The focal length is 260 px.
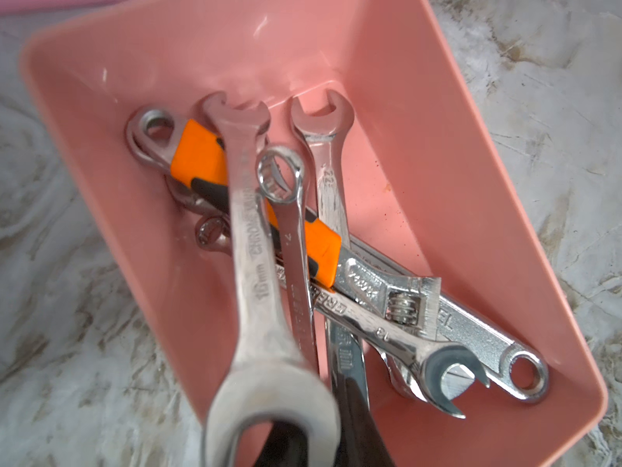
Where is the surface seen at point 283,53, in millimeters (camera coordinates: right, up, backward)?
(-15, 98, -158)

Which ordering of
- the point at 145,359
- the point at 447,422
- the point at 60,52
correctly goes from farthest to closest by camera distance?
the point at 145,359 > the point at 447,422 > the point at 60,52

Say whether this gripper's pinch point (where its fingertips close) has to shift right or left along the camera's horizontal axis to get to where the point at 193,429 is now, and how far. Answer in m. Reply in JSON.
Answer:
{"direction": "left", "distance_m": 0.080}

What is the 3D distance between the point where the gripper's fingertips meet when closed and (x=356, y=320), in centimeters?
3.4

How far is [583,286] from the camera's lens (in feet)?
0.69

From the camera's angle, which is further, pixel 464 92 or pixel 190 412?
pixel 190 412

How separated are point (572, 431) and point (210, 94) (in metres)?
0.23

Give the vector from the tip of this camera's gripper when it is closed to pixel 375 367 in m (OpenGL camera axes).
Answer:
(0.040, -0.034, -0.084)

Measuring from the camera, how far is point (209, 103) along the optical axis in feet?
0.47

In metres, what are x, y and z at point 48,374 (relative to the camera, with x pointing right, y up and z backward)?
(-0.155, -0.079, -0.162)

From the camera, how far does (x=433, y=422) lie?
0.15 meters

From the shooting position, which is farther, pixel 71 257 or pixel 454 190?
pixel 71 257

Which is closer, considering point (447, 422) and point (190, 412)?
point (447, 422)

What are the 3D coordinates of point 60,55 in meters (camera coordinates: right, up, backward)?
(-0.095, 0.063, -0.108)

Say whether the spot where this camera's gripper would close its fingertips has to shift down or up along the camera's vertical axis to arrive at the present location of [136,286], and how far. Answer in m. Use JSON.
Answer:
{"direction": "up", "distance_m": 0.036}

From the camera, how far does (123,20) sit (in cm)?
11.0

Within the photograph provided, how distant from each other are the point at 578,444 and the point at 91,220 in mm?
396

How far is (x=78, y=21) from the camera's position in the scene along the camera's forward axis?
104mm

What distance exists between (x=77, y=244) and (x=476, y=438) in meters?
0.25

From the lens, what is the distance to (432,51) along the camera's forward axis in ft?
0.39

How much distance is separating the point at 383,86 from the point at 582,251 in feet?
0.72

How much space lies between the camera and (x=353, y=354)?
0.13 metres

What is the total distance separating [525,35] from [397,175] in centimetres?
17.7

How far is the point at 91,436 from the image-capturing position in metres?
0.16

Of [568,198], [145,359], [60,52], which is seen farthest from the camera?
[568,198]

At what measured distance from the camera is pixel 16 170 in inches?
6.63

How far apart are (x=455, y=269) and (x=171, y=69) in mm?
192
